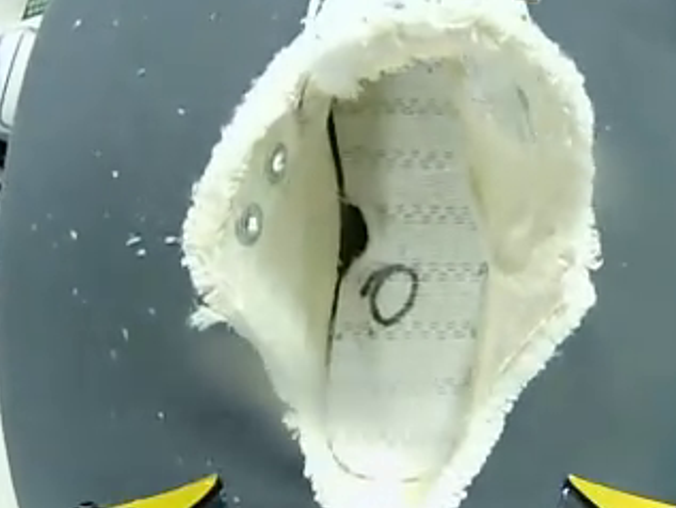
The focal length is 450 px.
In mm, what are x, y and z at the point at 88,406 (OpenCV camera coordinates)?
(-135, 73, 203)

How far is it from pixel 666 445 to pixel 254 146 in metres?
0.25

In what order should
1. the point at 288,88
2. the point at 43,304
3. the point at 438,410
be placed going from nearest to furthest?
the point at 288,88, the point at 438,410, the point at 43,304

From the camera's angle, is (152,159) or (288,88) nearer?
(288,88)

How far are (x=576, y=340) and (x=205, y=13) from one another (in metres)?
0.24

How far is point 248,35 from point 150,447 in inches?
8.14

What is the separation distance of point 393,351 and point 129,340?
12.7 cm

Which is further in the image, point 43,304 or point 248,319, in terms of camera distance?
point 43,304

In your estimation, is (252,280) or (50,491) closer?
(252,280)

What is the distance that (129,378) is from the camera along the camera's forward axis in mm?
201

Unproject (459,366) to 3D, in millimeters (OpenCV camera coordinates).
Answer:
(51, 47, 181)

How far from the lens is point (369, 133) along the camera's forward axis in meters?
0.19

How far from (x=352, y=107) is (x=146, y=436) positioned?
0.18m

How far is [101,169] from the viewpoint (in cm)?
20.3

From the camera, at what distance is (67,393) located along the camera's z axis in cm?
20.4

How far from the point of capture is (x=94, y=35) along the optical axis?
20.5 centimetres

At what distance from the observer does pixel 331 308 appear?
0.18 meters

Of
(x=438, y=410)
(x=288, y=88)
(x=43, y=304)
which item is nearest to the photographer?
(x=288, y=88)

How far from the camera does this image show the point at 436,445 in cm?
18.1

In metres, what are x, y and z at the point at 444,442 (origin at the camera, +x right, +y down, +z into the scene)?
(0.046, 0.082, 0.181)

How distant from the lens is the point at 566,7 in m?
0.19

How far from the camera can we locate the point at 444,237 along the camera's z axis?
0.18 meters

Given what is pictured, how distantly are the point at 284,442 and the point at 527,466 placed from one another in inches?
4.73
